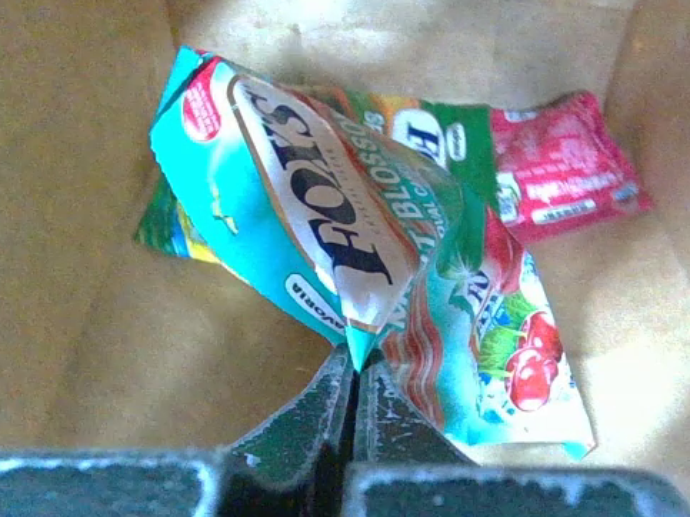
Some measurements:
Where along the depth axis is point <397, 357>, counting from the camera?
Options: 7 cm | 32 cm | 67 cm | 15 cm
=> 15 cm
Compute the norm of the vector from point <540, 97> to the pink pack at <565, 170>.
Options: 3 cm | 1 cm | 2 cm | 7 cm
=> 7 cm
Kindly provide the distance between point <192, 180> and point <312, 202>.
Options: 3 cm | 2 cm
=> 3 cm
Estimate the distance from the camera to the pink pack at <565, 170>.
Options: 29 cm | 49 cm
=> 29 cm
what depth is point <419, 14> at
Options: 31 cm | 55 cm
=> 31 cm
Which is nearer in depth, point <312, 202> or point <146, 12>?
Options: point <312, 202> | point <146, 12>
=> point <312, 202>
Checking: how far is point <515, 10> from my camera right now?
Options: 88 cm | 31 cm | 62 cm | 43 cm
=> 31 cm
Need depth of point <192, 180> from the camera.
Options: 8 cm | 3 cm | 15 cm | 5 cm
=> 15 cm
